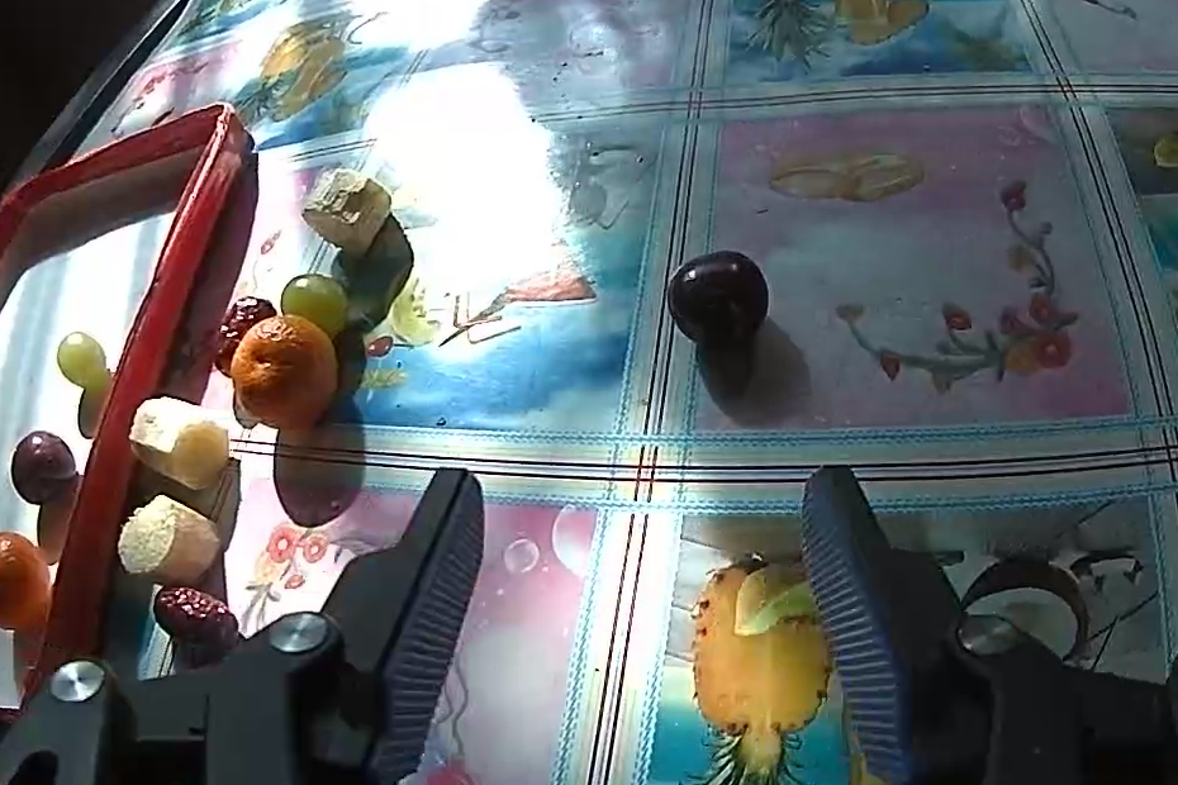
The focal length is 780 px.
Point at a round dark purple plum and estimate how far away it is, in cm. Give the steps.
Pixel: (713, 294)
Opposite edges: (666, 301), (768, 301)
Span in pixels = 768 - 666 = 102 px
Real span ≈ 2.8 cm
Distance from the camera = focal length × real span / span in pixels = 780 × 2.8 / 102 = 21.4 cm
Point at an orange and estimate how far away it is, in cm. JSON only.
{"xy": [284, 362], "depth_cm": 22.2}
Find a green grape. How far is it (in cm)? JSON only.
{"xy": [313, 299], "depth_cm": 25.0}
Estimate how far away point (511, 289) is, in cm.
25.6
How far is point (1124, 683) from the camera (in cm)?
6.7
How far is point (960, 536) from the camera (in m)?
0.173
